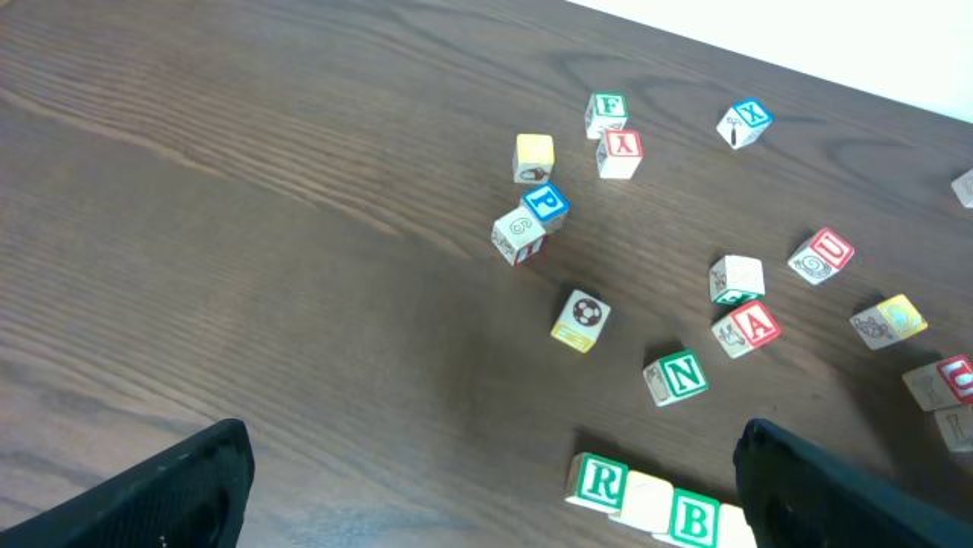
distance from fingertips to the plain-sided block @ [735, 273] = 0.35 m
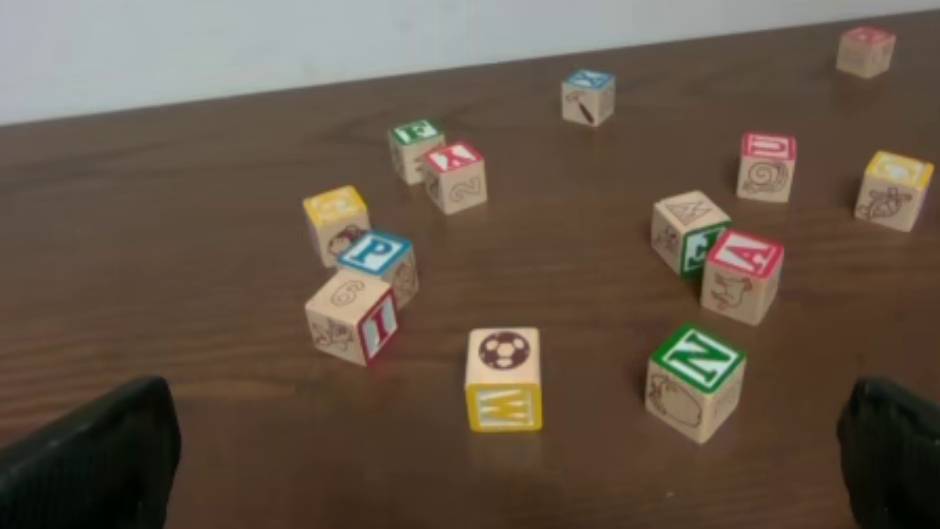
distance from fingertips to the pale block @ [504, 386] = 0.18 m
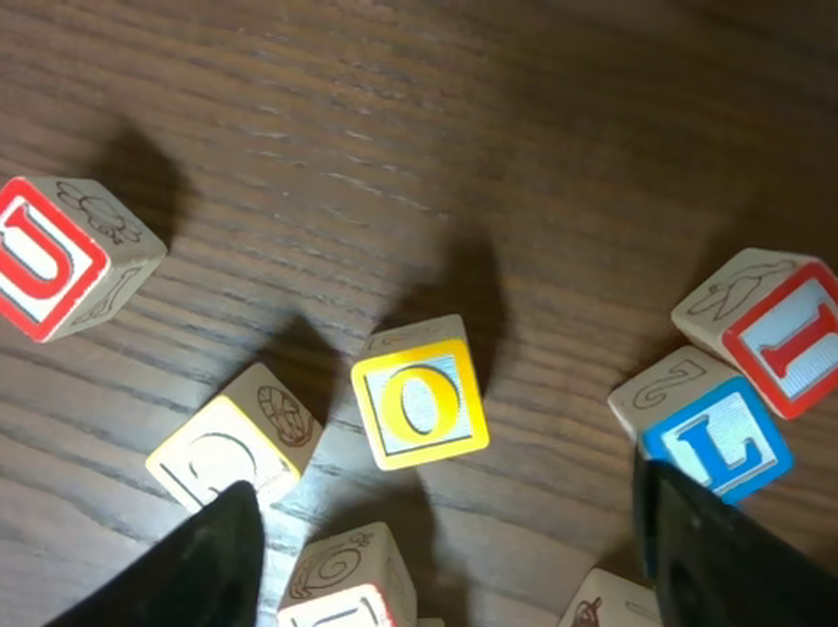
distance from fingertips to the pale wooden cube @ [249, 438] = 0.07 m
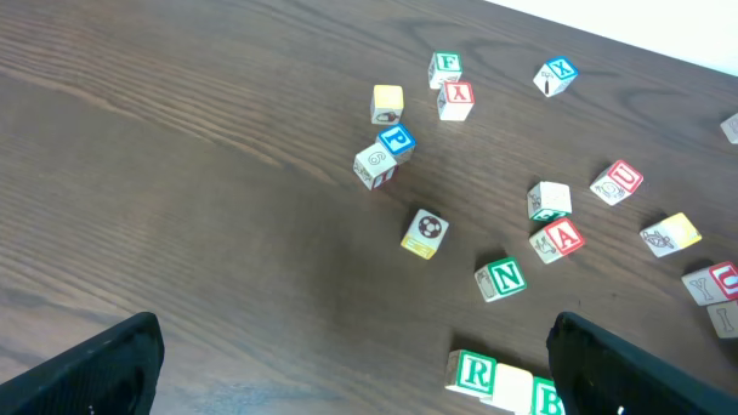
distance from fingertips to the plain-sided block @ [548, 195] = 0.35 m
